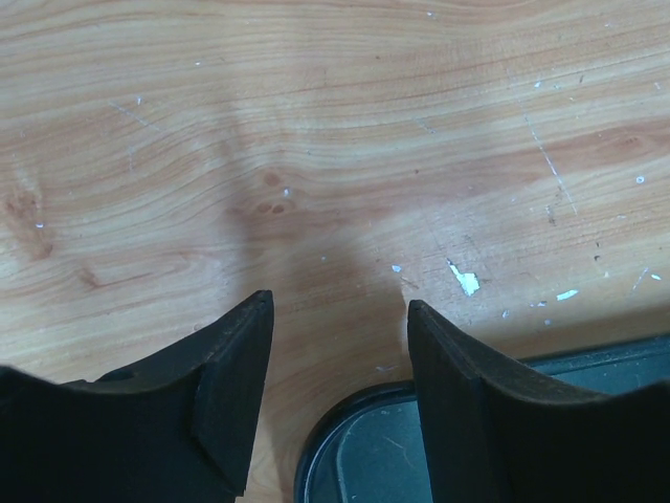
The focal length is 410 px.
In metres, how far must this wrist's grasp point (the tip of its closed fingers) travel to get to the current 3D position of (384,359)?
0.031

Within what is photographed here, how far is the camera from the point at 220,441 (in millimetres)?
86

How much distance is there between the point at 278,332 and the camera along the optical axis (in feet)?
0.520

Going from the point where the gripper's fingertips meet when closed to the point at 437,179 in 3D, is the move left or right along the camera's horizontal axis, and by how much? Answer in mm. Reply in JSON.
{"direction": "right", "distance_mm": 37}

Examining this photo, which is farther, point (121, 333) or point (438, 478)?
point (121, 333)

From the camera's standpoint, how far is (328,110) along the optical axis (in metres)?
0.153

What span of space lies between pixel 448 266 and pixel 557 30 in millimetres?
99

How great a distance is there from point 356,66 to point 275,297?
9.2cm

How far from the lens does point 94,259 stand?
15.2 centimetres

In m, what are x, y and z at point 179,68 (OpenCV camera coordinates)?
(-0.059, -0.068, 0.149)

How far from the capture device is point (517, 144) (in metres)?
0.158

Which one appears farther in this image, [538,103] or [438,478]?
[538,103]

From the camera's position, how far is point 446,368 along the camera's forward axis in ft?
0.299

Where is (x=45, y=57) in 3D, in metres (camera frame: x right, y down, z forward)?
(-0.107, -0.071, 0.146)

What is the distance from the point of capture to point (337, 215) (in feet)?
0.512

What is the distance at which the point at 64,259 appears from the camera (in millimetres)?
152

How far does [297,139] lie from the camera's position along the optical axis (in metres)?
0.153

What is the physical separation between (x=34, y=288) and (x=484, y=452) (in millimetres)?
164

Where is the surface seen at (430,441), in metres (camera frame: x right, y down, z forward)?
(0.024, 0.049, 0.107)

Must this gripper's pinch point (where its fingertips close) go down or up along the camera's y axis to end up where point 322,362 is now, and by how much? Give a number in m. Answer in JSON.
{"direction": "down", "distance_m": 0.023}

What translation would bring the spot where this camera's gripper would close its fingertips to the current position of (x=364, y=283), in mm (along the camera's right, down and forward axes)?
(10, -8, 9)

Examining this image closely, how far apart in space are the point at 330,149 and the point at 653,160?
0.423 ft

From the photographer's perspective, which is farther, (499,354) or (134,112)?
(134,112)

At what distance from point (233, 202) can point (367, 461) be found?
0.115 meters

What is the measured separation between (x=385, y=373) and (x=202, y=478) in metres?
0.096
